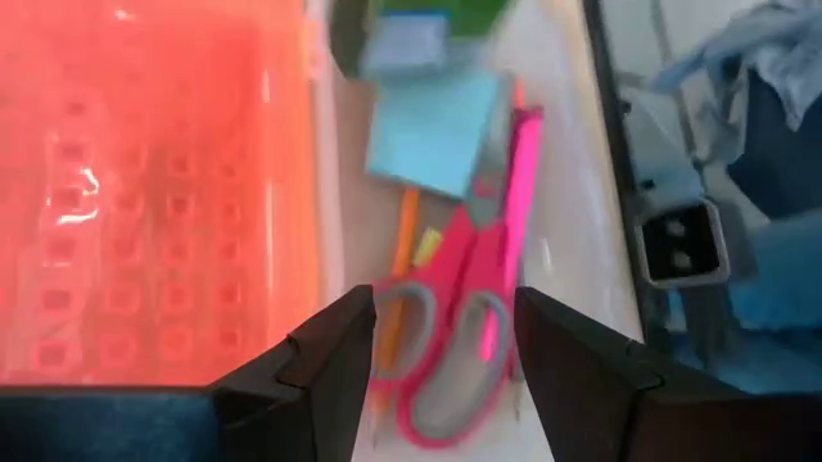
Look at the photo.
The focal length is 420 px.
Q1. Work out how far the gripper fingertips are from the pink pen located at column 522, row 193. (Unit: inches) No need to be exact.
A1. 4in from the fingertips.

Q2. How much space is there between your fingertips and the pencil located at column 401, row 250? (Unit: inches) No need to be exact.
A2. It's 3in.

